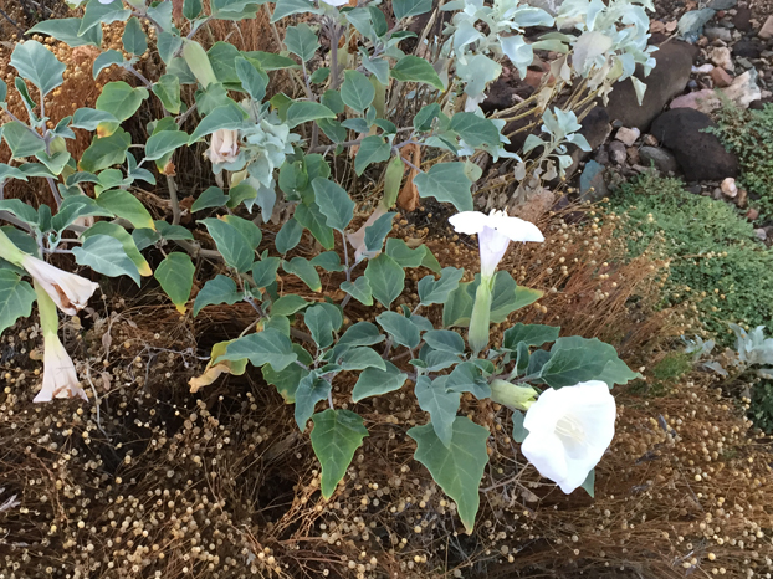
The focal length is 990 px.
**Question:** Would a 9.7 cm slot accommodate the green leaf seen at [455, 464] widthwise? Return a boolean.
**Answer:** True

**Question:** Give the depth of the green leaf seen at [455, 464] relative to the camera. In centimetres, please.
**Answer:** 110.8 cm

